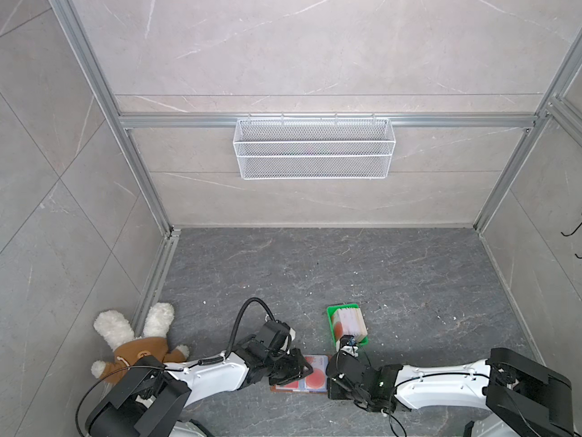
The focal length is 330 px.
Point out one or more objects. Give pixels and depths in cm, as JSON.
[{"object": "white wire mesh basket", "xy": [260, 155], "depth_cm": 95.6}]
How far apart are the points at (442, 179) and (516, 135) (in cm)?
23.9
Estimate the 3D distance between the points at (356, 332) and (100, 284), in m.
0.695
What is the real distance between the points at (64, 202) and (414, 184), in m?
0.998
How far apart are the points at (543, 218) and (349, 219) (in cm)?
60.3
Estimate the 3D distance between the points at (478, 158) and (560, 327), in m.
0.554
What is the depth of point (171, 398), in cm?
44.4
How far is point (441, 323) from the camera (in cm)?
98.9
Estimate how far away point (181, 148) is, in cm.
101.9
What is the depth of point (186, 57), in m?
0.822
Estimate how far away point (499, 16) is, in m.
0.761
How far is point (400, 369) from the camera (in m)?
0.625
